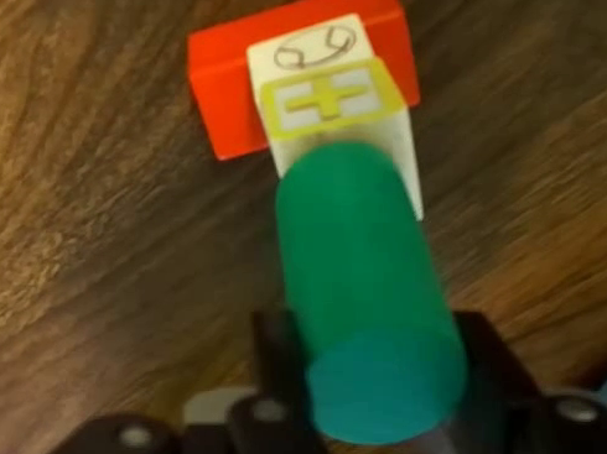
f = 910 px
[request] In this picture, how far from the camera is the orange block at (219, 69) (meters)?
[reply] It's 0.247 m away.
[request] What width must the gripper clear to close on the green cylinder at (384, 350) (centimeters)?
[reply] Roughly 2.7 cm.
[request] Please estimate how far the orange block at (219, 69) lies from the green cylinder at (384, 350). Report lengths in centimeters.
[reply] My estimate is 11.9 cm.
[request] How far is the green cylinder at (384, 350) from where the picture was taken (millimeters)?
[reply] That's 153 mm.
